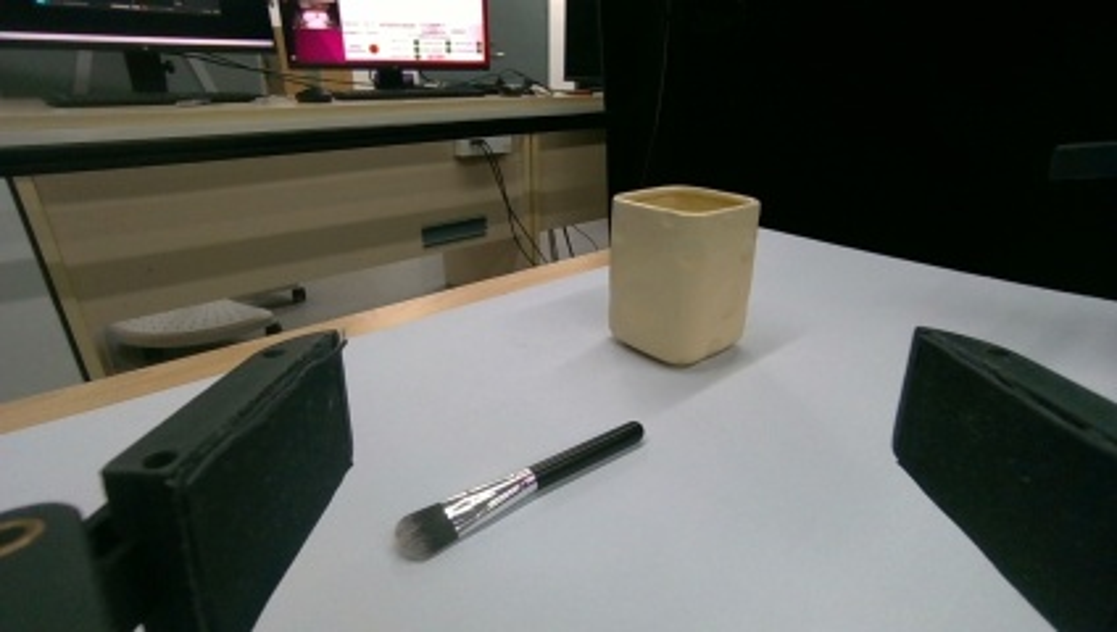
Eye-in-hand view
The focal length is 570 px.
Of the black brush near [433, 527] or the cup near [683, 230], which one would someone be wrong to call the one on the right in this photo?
the black brush
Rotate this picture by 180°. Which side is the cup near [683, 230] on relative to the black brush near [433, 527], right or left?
left
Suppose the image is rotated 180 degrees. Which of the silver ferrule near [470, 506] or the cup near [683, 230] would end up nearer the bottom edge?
the cup
